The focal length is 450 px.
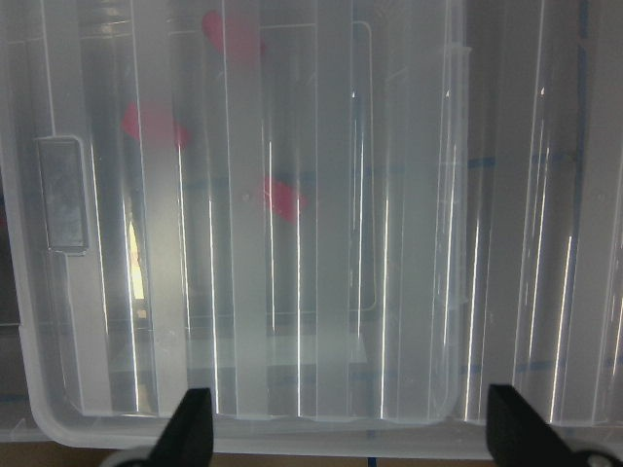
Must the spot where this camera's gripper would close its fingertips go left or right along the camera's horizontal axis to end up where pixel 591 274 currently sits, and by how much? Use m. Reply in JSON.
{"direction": "right", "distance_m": 0.298}

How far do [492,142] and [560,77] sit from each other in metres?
0.095

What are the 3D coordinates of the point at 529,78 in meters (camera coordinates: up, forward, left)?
(0.159, 0.470, -0.221)

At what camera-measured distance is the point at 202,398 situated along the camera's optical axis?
136mm

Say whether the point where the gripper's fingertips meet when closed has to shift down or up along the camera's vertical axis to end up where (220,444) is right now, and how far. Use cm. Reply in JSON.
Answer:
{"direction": "down", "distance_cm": 10.1}

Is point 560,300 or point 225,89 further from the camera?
point 560,300

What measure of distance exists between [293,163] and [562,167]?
0.327m

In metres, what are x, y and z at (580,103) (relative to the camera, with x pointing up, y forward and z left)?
(0.134, 0.474, -0.278)

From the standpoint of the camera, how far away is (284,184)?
0.322 metres

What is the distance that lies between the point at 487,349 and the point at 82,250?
0.434 metres

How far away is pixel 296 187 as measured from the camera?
0.322m

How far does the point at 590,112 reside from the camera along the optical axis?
1.560 ft

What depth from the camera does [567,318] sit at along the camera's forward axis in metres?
0.515

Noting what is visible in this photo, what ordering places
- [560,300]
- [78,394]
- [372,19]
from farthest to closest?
[560,300] → [78,394] → [372,19]

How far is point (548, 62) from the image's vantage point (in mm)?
467

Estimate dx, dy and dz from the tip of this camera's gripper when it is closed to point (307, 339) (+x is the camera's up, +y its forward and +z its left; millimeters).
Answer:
(-22, 182, 19)

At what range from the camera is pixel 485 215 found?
1.623ft

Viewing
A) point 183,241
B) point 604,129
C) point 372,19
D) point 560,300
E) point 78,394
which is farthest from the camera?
point 560,300

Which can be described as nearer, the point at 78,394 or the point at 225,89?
the point at 225,89

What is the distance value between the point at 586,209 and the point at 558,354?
171mm

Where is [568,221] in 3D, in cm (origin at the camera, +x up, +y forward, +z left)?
(1.0, 49.5, -27.6)

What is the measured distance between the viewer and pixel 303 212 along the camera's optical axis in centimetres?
32.5

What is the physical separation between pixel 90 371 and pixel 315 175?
0.760 ft

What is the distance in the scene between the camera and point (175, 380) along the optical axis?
348 mm

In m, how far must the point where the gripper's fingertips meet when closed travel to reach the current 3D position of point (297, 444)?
0.211

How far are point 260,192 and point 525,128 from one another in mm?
315
